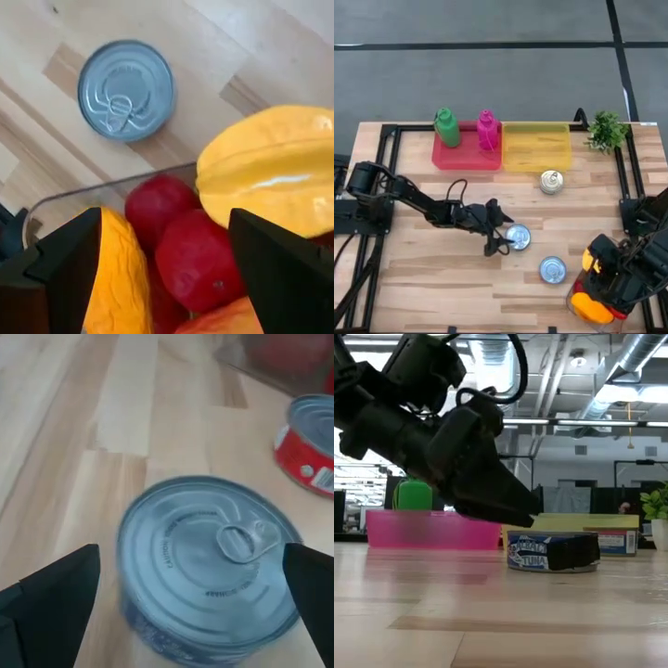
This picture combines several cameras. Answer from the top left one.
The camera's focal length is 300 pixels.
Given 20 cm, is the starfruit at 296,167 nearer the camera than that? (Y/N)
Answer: Y
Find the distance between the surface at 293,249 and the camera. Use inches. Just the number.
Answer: 3
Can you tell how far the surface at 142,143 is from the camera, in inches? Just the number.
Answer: 11
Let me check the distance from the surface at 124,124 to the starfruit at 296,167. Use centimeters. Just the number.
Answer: 15
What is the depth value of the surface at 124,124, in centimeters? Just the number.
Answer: 26
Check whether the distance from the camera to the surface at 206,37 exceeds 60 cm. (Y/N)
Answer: N
